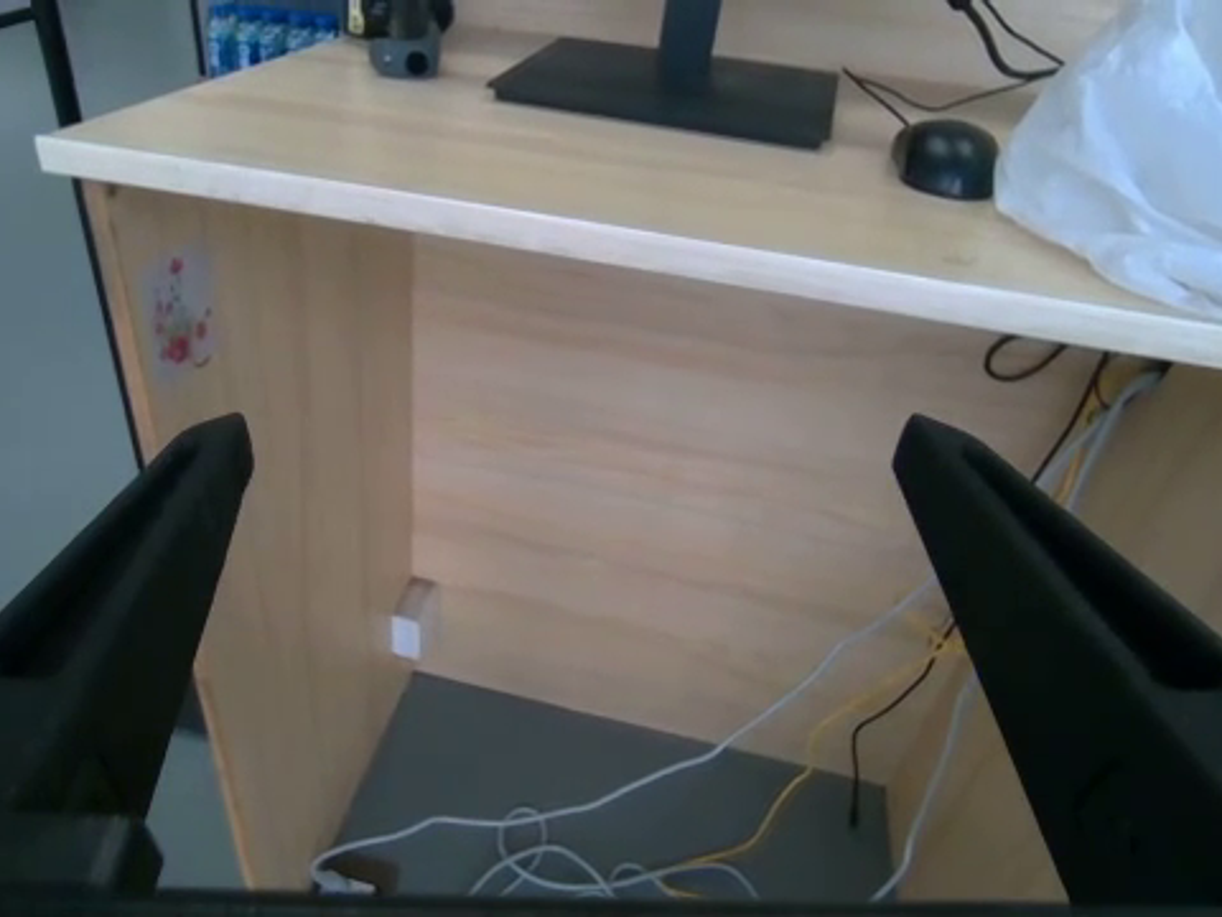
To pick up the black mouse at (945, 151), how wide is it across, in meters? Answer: 0.053 m
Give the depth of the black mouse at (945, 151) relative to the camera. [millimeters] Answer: 443 mm
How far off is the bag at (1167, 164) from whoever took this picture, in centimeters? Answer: 34.5 cm
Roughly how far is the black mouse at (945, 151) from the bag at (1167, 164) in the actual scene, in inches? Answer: 4.6 in
